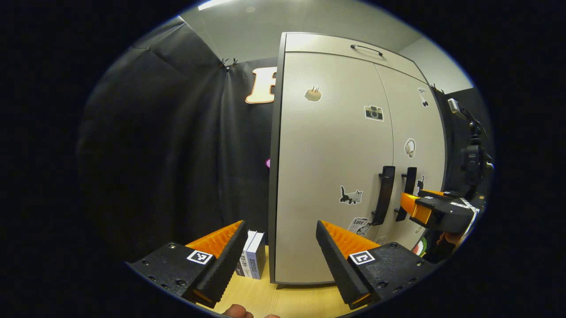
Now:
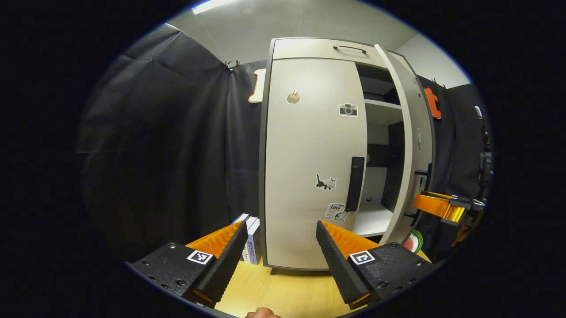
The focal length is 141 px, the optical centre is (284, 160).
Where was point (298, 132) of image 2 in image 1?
[320, 136]
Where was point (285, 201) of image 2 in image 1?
[302, 218]
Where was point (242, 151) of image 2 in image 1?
[237, 156]
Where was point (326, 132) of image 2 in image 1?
[351, 136]
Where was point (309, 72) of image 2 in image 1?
[329, 68]
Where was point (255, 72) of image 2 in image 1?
[254, 71]
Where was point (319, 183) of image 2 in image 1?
[343, 196]
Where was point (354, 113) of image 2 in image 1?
[380, 117]
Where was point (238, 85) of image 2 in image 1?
[234, 84]
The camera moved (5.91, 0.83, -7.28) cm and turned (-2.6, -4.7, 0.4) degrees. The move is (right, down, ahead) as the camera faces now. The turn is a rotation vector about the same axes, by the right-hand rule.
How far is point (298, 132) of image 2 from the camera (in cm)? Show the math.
Match in image 1: (320, 136)
Lens distortion: small
With the camera's turn undone = (320, 136) rotated by (2.6, 4.7, -0.4) degrees = (333, 128)
Disparity in x = 333 − 298 = 35 px
Pixels from centre = 333 − 284 = 49 px
Depth = (focal length × move right − pixels from centre × move ahead) ÷ disparity = (141 × 5.91 − 49 × (-7.28)) ÷ 35 = (833.31 − (-356.72)) ÷ 35 = 1190.03 ÷ 35 = 34.0 cm
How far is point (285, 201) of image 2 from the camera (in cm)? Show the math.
Match in image 1: (302, 218)
Lens distortion: too large to triangulate
Depth ≈ 35.5 cm
